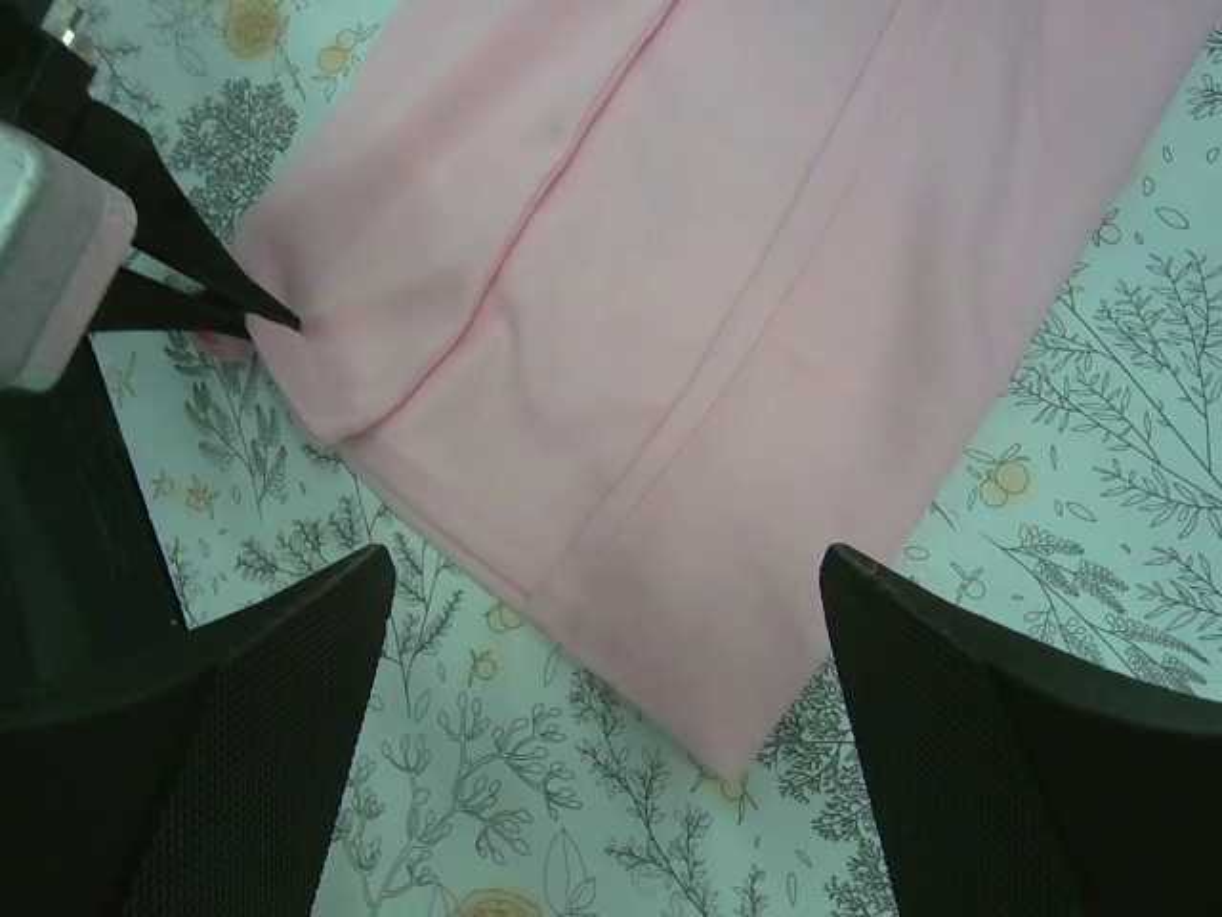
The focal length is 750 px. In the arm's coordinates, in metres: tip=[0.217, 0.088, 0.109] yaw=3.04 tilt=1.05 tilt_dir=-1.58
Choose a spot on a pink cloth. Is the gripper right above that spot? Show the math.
Pink cloth: at (669, 287)
Where the gripper would land: (657, 577)
Error right in the picture ≈ 0.006 m
Error up in the picture ≈ 0.100 m
Picture right, in the arm's axes = (cos(yaw), sin(yaw)) = (cos(3.04), sin(3.04)) = (-0.995, 0.101)
Picture up, in the arm's axes = (-sin(yaw), cos(yaw)) = (-0.101, -0.995)
Move = error right × picture right + error up × picture up = 0.006 × (-0.995, 0.101) + 0.100 × (-0.101, -0.995) = (-0.016, -0.099) m
Target = tip + move = (0.217, 0.088) + (-0.016, -0.099) = (0.201, -0.011) m
Distance to move = √((-0.016)² + (-0.099)²) = 0.100 m
Lined up (within 0.02 m)? 0.100 ≥ 0.02, so no
